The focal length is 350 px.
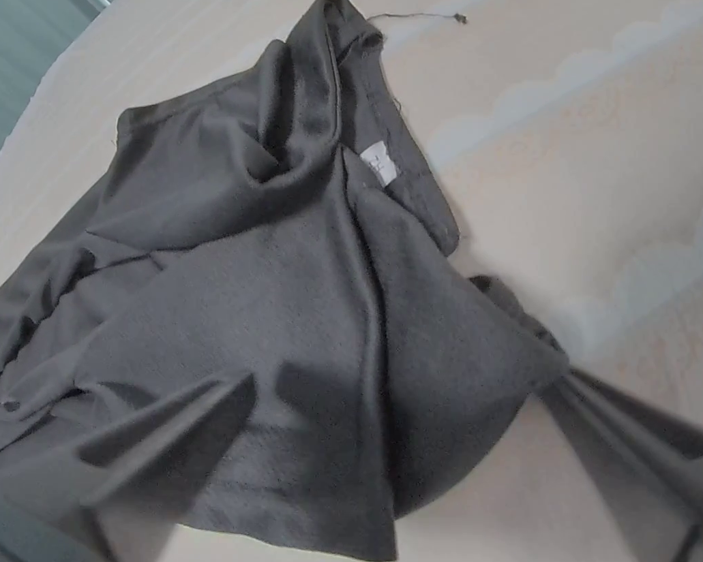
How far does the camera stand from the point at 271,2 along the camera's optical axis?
219mm

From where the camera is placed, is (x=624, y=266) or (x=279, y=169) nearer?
(x=624, y=266)

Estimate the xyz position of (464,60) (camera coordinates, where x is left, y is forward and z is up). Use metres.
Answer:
(-0.048, 0.124, 0.091)

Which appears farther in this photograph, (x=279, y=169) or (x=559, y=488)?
(x=279, y=169)

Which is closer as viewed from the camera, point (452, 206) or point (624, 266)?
point (624, 266)

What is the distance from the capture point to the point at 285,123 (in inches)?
5.68

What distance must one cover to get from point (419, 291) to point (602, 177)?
0.066 metres

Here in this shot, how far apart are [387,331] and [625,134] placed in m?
0.098

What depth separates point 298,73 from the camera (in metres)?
0.152

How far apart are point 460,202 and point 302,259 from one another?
0.057 m

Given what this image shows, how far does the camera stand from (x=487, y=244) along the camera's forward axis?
0.103 metres

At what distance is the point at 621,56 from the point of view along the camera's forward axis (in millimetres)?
91

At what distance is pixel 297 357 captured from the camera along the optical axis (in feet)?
0.369

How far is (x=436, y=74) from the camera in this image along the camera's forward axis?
0.129 m

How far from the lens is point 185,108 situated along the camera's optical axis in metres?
0.205

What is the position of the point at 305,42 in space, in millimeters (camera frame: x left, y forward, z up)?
(25, 148, 115)

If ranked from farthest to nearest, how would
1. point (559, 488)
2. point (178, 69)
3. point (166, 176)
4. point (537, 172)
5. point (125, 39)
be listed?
point (125, 39), point (178, 69), point (166, 176), point (537, 172), point (559, 488)

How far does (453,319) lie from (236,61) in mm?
222

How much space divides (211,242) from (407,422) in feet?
0.335

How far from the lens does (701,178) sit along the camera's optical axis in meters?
0.072

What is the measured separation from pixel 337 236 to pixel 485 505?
0.089 metres

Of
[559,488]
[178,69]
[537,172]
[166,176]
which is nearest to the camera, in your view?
[559,488]

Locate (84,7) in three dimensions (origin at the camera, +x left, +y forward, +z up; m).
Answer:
(1.228, 1.037, 1.097)
